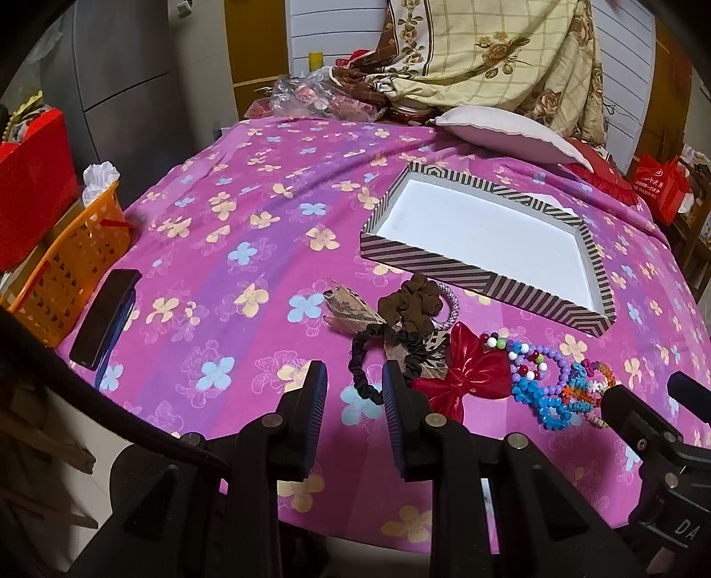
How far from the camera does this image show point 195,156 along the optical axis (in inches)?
23.08

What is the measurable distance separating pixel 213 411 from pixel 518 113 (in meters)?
1.227

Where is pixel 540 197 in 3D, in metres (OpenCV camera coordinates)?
(0.380, -0.209, 0.443)

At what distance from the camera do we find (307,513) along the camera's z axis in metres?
0.154

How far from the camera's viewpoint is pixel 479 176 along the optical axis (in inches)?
18.63

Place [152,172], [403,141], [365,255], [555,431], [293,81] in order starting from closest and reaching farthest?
[555,431] → [365,255] → [403,141] → [293,81] → [152,172]

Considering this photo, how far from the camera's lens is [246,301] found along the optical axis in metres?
0.270

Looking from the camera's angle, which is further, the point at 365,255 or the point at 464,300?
the point at 365,255

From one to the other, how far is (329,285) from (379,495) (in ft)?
0.692

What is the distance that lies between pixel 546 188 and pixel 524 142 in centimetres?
11.7

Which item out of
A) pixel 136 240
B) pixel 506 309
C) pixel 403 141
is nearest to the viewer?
pixel 506 309

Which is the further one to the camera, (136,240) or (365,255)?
(136,240)

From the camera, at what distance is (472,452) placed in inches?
2.39

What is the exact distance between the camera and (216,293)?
286mm

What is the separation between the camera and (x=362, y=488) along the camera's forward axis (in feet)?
0.552

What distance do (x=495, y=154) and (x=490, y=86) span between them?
0.428m

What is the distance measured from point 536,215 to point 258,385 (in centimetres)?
47.7

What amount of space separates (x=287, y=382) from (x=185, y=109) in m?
1.774

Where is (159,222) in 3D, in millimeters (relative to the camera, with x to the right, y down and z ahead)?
(-360, -138, 392)

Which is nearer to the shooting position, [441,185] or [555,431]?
[555,431]

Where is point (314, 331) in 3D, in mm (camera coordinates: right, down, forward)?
(-39, 31, 256)

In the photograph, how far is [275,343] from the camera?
0.248 metres

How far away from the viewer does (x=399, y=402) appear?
3.52 inches
